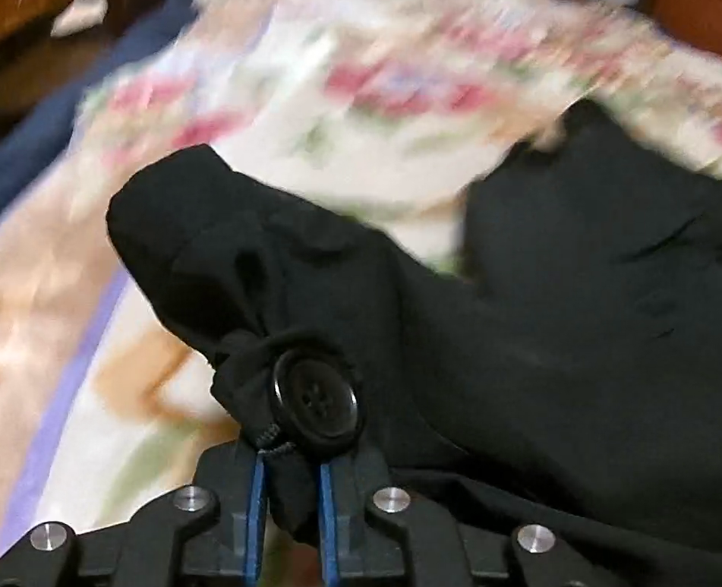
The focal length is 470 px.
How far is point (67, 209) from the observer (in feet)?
0.96

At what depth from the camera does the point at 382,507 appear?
7.4 cm

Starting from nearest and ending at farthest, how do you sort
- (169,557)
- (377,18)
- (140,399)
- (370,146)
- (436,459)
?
(169,557), (436,459), (140,399), (370,146), (377,18)

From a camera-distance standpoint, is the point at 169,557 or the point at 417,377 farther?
the point at 417,377

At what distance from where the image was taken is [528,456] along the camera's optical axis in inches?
6.12

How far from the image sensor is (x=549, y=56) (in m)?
0.64

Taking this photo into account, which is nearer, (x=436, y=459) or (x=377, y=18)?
(x=436, y=459)

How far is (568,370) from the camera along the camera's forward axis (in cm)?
18.1

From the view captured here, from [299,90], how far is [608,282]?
34.3 centimetres

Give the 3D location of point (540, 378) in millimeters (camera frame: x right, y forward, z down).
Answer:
(72, 175, 33)

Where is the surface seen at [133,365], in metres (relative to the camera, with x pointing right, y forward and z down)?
(-0.105, 0.199, 0.034)

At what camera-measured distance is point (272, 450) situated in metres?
0.09

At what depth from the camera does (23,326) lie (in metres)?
0.21

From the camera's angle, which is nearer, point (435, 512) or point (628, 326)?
point (435, 512)

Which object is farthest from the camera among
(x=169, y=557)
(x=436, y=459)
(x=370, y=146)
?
(x=370, y=146)

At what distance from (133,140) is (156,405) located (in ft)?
0.94

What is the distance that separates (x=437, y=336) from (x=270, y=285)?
0.263 ft

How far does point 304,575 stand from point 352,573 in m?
0.10

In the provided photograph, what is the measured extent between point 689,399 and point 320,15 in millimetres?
856

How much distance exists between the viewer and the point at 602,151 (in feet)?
1.05

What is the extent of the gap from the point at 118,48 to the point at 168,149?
0.51m

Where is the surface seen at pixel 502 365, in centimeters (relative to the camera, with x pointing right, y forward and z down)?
(5.5, 17.6, 2.8)

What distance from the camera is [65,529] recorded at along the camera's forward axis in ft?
0.20
